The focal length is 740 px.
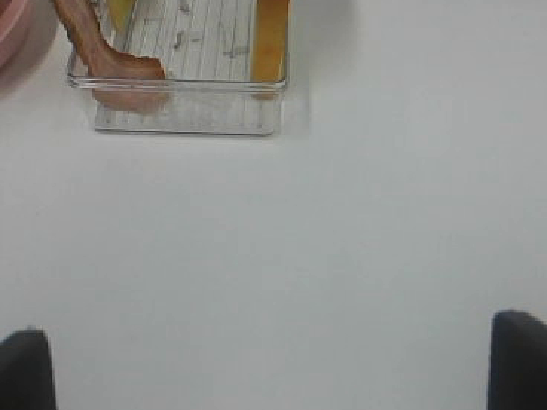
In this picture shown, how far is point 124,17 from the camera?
532 mm

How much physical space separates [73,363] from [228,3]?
0.300 m

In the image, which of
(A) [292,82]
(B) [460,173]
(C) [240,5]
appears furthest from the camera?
(C) [240,5]

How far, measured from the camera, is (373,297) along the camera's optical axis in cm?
40.2

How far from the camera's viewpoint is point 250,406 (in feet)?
1.196

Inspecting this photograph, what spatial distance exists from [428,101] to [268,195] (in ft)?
0.438

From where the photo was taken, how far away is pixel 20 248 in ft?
1.373

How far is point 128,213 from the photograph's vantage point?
0.435 metres

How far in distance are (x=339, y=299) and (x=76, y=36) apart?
21.9 centimetres

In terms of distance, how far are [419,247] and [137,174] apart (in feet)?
0.571

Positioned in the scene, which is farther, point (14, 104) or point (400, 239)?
point (14, 104)

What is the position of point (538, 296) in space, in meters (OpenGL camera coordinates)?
(0.142, -0.049, -0.405)

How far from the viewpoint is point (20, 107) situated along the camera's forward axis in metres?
0.486

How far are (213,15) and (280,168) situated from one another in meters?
0.156

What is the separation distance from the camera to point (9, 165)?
45.6cm

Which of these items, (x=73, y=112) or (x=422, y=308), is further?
(x=73, y=112)

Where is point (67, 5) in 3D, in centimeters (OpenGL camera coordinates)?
(-12.1, 11.8, -43.3)

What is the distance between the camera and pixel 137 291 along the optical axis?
40.2 centimetres

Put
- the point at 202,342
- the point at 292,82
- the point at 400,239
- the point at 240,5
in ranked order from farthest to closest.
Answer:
1. the point at 240,5
2. the point at 292,82
3. the point at 400,239
4. the point at 202,342

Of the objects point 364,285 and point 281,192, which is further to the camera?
point 281,192

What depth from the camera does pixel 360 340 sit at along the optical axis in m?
0.386

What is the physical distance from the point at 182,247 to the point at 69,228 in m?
0.067

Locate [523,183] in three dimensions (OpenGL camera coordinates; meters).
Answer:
(0.151, 0.013, -0.453)
